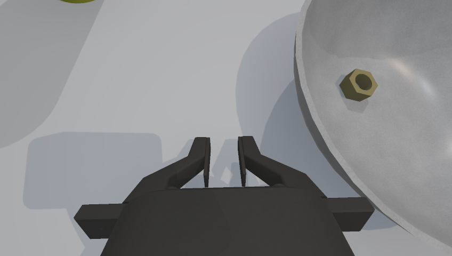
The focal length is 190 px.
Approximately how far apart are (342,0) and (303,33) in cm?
4.8

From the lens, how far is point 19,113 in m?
0.110

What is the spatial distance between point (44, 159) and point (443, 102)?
268 mm

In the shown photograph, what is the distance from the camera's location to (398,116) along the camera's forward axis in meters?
0.141

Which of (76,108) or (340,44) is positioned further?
(340,44)

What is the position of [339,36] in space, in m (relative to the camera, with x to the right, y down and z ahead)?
(0.084, -0.067, 0.140)

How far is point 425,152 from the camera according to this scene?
134mm

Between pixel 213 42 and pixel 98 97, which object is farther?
pixel 213 42

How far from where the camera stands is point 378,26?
5.63 inches

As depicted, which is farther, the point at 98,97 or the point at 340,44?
the point at 340,44

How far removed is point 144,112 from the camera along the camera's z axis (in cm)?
12.0

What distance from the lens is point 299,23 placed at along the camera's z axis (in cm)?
9.1

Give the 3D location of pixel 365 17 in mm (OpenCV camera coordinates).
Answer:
(102, -81, 139)

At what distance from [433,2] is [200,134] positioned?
0.185 m

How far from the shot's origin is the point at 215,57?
0.138 metres

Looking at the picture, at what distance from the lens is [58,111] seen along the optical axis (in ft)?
0.372

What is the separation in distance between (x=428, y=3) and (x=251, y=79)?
13.3cm
